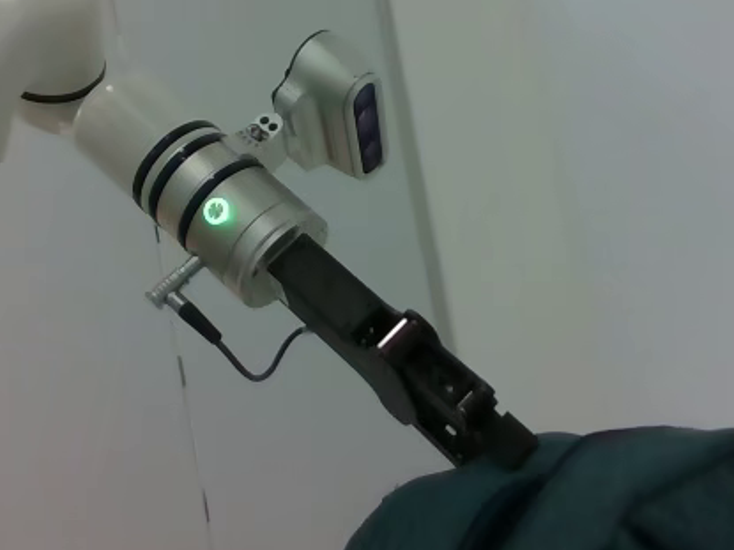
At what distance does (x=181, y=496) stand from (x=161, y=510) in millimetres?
32

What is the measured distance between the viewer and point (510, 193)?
3.929ft

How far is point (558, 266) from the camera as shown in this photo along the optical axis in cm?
112.0

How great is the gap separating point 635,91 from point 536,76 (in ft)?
0.610

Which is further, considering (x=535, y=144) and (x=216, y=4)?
(x=216, y=4)

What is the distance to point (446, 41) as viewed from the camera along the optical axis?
4.252 feet

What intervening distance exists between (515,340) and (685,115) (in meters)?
0.480

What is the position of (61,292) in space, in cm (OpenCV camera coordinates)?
(-41.9, 2.4, 147.9)

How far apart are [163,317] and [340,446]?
0.306 metres

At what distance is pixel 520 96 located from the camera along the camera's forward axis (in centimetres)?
112.3

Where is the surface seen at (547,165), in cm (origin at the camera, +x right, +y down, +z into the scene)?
(18.6, -11.3, 109.4)

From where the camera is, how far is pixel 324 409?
151.5 cm

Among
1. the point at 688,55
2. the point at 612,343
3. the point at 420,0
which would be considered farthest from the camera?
the point at 420,0

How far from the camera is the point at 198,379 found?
1.499 metres

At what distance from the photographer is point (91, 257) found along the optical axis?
1.481m

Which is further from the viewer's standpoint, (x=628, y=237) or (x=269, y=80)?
(x=269, y=80)

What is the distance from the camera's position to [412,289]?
1.514 m
